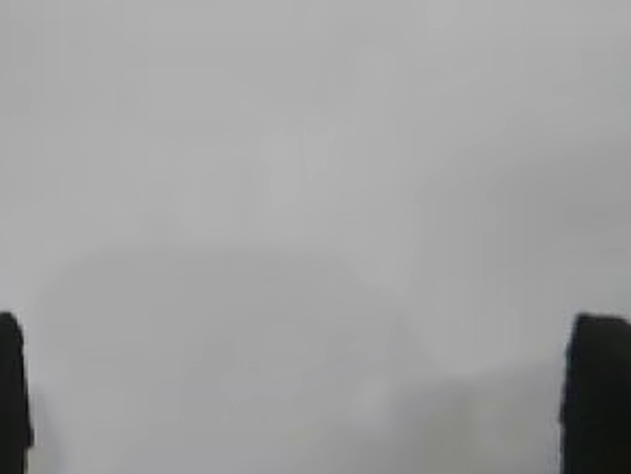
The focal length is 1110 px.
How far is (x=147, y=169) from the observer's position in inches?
12.45

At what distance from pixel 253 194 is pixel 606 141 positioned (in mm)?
161

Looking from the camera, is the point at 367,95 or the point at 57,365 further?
the point at 367,95

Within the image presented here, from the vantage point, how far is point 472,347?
356mm

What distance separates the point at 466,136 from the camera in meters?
0.387

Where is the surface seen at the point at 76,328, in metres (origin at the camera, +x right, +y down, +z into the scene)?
(-0.062, 0.023, 0.289)

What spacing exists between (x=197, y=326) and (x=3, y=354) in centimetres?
20.0

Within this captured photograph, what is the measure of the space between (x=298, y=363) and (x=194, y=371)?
3.3cm

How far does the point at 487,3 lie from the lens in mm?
418

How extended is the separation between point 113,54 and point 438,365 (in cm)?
13.6

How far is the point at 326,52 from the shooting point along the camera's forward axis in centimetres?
36.7

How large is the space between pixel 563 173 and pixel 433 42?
0.067m

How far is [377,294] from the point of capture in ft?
1.128

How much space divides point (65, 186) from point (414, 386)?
120mm

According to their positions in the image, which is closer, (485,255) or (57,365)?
(57,365)

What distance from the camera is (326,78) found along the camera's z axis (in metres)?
0.363

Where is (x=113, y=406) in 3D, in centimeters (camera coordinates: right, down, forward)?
(-5.1, 4.3, 28.7)

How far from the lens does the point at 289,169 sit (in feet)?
1.124

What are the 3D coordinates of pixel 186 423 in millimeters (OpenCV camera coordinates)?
(-34, 48, 297)

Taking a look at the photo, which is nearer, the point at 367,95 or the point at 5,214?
the point at 5,214

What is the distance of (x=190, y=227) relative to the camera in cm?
31.7
